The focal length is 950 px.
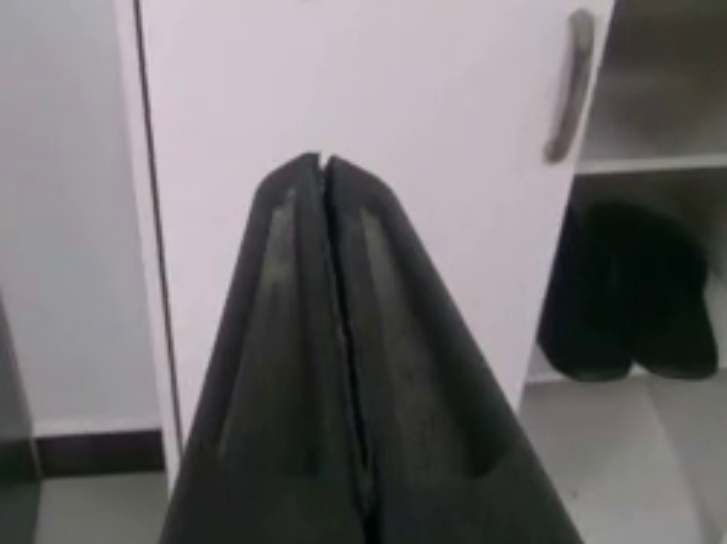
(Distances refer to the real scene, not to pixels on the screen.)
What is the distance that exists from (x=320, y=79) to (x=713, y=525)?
24.62 inches

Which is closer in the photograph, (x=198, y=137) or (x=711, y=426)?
(x=198, y=137)

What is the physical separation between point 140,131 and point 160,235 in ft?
0.252

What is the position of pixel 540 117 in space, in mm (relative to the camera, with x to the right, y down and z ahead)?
(100, -90, 556)

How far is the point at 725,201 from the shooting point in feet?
2.866

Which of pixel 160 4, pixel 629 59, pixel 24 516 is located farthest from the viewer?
pixel 24 516

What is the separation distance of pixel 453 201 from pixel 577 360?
26.1 cm

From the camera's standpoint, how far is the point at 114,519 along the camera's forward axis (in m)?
1.060

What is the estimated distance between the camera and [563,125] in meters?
0.559

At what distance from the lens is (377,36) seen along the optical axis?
50.5cm

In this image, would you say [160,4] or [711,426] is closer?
[160,4]

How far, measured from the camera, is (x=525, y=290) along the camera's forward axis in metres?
0.640

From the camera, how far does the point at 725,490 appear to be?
0.890m

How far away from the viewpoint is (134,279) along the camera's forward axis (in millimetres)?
932

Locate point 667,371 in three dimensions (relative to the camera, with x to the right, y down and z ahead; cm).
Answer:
(24.0, 7.9, 79.1)

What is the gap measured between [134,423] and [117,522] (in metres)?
0.112

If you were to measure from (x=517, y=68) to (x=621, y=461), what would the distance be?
0.577m

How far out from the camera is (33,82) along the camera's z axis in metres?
0.777

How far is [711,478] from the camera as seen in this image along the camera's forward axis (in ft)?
3.025

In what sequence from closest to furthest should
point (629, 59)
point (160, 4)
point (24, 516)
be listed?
point (160, 4) → point (629, 59) → point (24, 516)

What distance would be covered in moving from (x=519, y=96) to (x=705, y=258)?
38.4 cm

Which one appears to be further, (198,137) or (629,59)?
(629,59)

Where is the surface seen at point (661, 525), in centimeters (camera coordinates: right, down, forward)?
(27.9, 23.9, 94.1)
